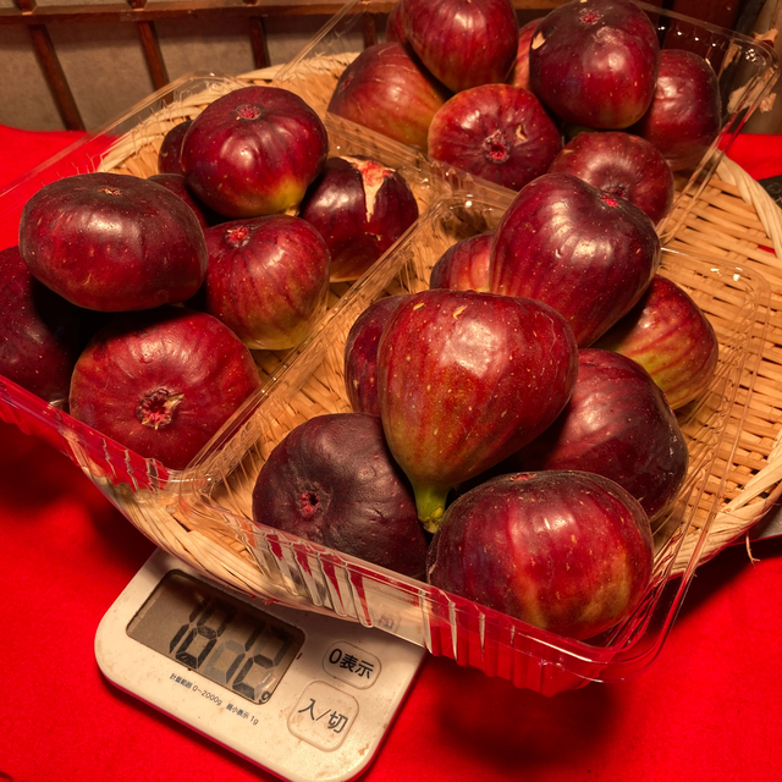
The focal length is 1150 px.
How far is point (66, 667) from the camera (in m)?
0.413
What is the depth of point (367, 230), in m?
0.467
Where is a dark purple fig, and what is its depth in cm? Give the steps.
Pixel: (468, 384)
Edge pixels: (405, 472), (532, 301)
Size in the image = √((532 - 405)² + (472 - 301)²) = 213 px
Real size ≈ 6.1 cm
Depth = focal length · real size / size in the image = 1150 · 6.1 / 213 = 32.9 cm
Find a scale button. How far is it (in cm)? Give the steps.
Pixel: (323, 715)
Edge pixels: (293, 734), (351, 695)
Size in the image = √((351 - 293)² + (734 - 695)²) = 70 px
Real size ≈ 2.3 cm
Depth = focal length · real size / size in the image = 1150 · 2.3 / 70 = 37.8 cm
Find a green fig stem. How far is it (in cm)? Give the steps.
Pixel: (430, 506)
Edge pixels: (430, 486), (430, 532)
Size in the image = 532 - 486 = 46 px
Real size ≈ 1.4 cm
Depth = focal length · real size / size in the image = 1150 · 1.4 / 46 = 35.0 cm
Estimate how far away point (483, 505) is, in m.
0.324
